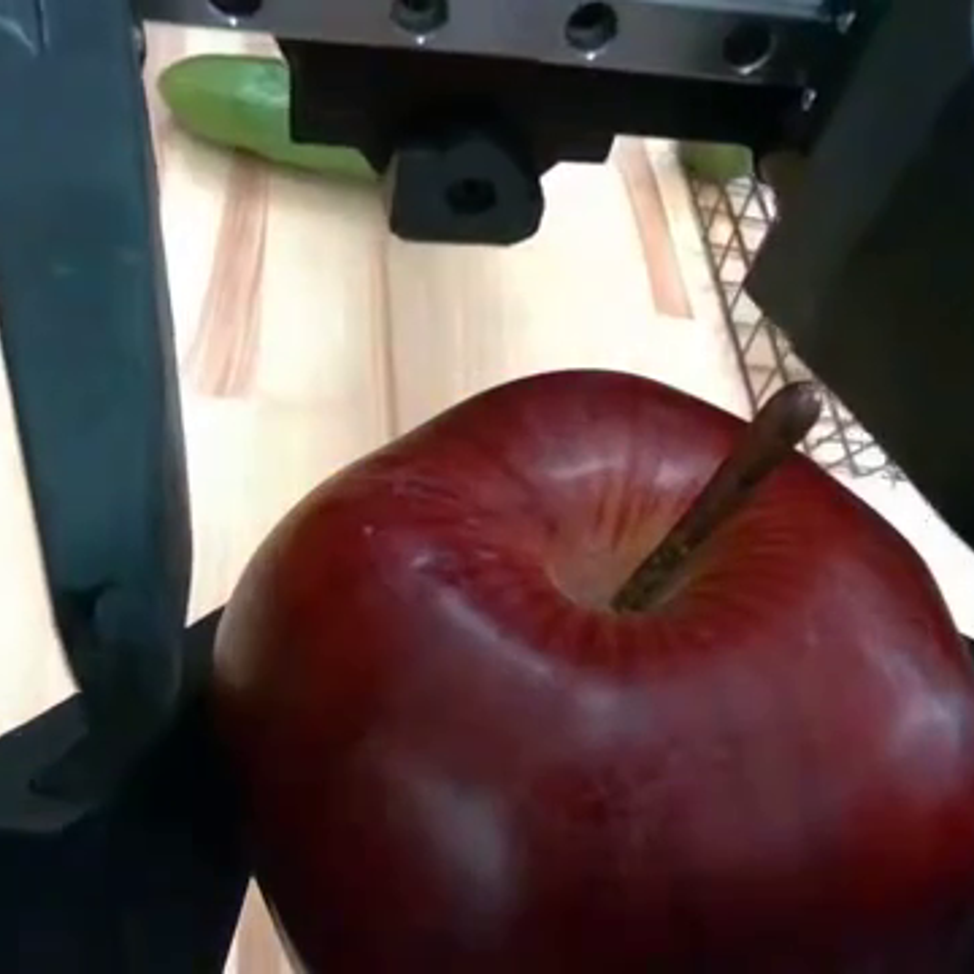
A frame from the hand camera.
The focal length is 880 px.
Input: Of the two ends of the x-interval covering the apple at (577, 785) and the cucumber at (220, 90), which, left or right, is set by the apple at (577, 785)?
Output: Right.
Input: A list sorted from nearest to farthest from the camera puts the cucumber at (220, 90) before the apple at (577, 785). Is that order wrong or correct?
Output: Wrong.
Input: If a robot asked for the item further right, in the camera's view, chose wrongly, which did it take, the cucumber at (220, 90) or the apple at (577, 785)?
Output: The cucumber.
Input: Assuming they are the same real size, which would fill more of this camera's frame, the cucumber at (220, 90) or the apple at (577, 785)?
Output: The apple.
